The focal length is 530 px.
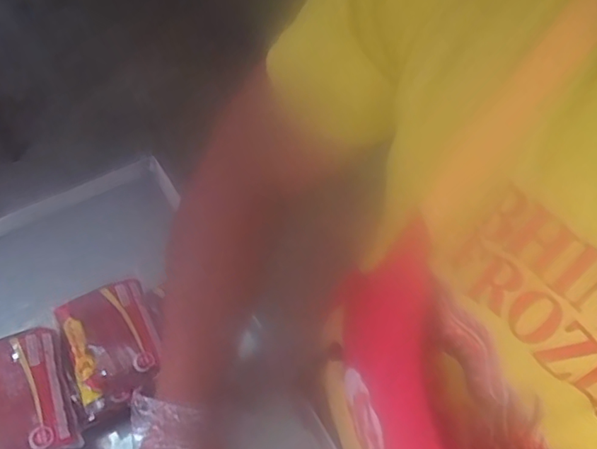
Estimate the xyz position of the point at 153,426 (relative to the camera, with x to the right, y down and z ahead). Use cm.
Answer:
(-14.2, 19.7, 51.7)

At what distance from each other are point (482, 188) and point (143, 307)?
45.2 centimetres

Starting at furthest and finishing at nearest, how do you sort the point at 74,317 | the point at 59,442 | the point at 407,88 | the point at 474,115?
the point at 74,317 > the point at 59,442 > the point at 407,88 > the point at 474,115

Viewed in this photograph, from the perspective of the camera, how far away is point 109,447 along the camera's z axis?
0.590 meters

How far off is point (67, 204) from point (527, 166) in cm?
66.8

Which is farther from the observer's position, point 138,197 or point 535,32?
point 138,197

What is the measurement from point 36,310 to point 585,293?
66.3cm

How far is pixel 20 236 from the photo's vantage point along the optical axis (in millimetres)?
724

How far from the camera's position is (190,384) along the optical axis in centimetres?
50.3

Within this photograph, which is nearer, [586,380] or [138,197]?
[586,380]

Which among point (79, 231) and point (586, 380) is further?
point (79, 231)

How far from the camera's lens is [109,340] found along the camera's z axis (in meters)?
0.576

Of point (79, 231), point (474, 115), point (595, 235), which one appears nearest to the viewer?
point (595, 235)

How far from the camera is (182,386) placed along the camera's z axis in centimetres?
50.3

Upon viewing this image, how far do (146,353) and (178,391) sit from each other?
0.294 ft

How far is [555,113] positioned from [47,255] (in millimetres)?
669

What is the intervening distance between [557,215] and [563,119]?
4.4 cm

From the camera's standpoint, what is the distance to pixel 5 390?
1.804 ft

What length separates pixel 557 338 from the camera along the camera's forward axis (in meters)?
0.262

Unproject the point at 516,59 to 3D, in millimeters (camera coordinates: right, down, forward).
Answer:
(102, -77, 246)

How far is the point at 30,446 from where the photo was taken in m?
0.535

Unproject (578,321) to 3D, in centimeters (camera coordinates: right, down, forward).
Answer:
(13.5, 4.7, 25.3)

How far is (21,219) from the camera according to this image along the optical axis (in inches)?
28.96
